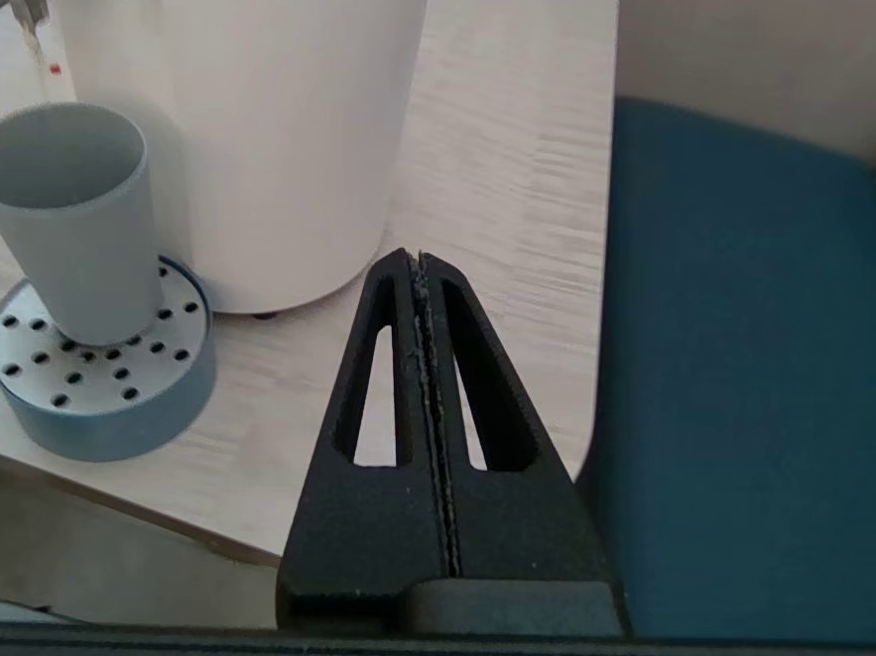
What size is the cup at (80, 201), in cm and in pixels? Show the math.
Real size ≈ 12.2 cm
Endpoints: (25, 109), (152, 320)
Size in the image = sqrt((152 - 25)^2 + (320 - 109)^2) = 246 px
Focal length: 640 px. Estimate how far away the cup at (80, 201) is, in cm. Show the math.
Distance from the camera = focal length * real size / size in the image = 640 * 12.2 / 246 = 31.7 cm
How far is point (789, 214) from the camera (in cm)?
103.1
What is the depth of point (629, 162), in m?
1.098
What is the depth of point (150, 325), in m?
0.359
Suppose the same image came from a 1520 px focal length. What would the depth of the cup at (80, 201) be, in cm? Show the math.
Distance from the camera = focal length * real size / size in the image = 1520 * 12.2 / 246 = 75.4 cm
